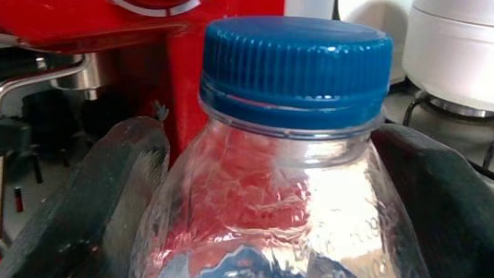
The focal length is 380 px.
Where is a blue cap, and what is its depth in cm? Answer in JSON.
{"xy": [308, 74], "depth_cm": 5.9}
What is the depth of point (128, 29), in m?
0.167
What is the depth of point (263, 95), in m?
0.061
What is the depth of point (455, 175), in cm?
7.0
